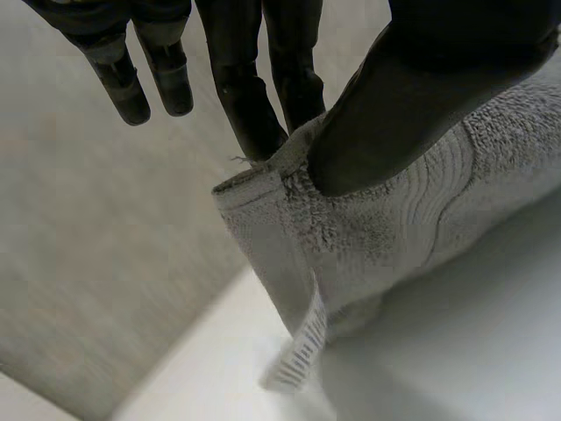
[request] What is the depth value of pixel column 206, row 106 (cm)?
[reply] Approximately 65 cm.
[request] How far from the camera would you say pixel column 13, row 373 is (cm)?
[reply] Approximately 55 cm.
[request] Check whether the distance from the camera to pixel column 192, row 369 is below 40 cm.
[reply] Nope.
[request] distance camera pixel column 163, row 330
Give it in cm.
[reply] Approximately 63 cm.
